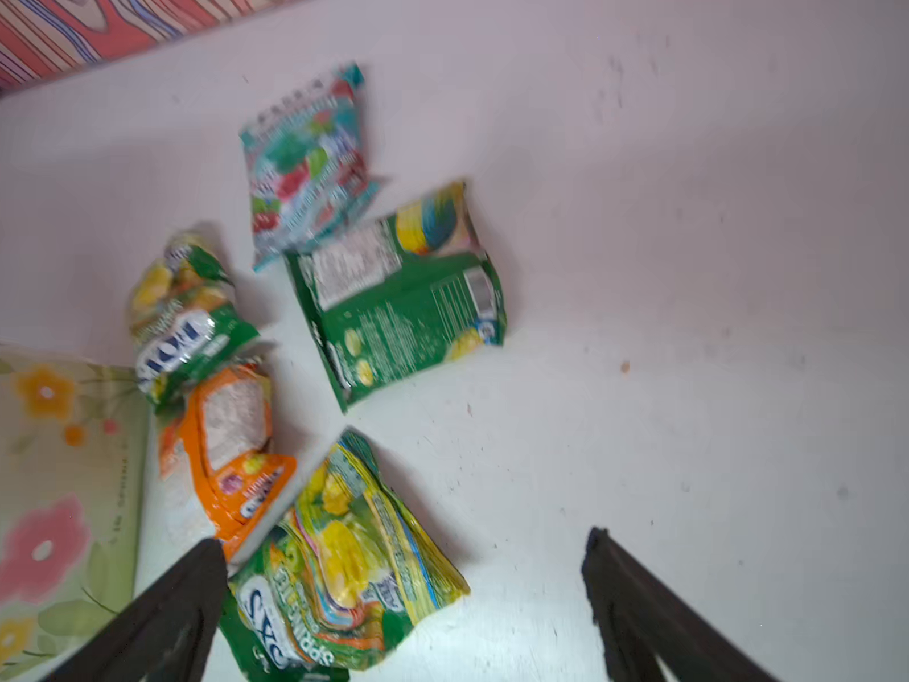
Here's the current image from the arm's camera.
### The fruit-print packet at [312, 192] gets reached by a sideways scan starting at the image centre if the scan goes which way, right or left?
left

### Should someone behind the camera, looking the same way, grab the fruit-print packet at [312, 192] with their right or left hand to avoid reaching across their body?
left

